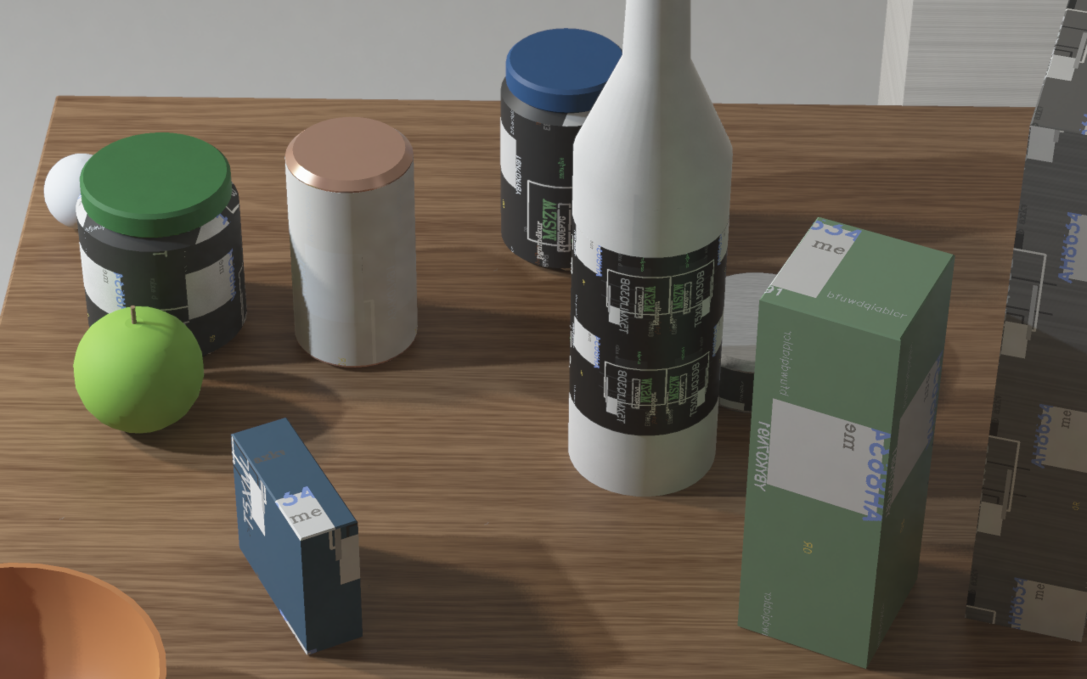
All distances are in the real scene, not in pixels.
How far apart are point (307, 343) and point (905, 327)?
40.4 centimetres

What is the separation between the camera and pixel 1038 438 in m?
1.334

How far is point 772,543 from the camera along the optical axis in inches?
53.76

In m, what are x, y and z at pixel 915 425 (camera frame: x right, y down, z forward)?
(0.169, 0.039, 1.335)

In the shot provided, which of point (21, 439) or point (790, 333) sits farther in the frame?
point (21, 439)

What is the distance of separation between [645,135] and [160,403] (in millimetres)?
301

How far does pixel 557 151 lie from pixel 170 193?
21.1 centimetres

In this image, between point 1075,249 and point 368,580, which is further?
point 368,580

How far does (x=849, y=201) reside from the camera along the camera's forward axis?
168.6 cm

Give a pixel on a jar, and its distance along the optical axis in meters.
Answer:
(163,234), 1.507 meters

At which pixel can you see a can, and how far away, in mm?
(352,241), 1505 mm

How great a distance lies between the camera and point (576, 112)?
1564 mm

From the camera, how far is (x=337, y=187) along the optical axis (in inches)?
58.50

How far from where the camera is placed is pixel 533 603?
1.419 meters

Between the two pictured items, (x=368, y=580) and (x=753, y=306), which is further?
(x=753, y=306)

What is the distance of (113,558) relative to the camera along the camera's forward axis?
1442mm

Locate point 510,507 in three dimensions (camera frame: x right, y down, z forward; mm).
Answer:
(-16, 84, 1475)

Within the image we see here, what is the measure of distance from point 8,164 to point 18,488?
5.416 feet

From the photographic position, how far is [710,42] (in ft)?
10.779
